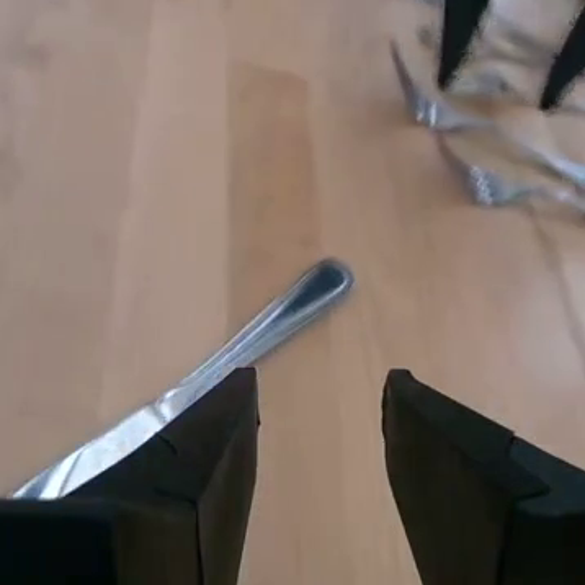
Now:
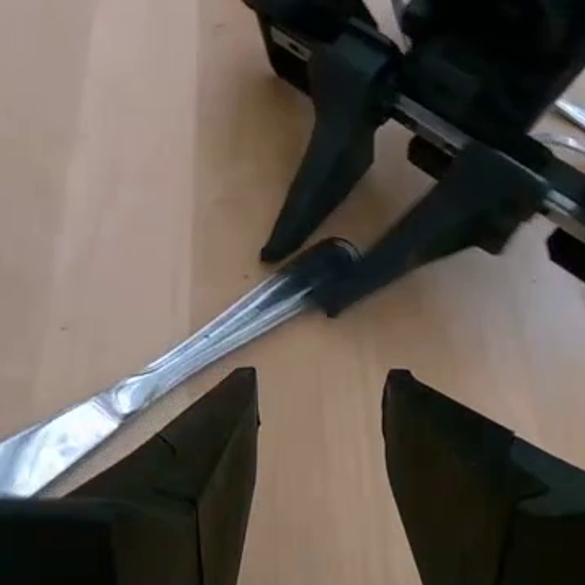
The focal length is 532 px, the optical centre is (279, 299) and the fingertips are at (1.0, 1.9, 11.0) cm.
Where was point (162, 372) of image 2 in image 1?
[195, 383]
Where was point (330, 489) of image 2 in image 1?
[341, 489]
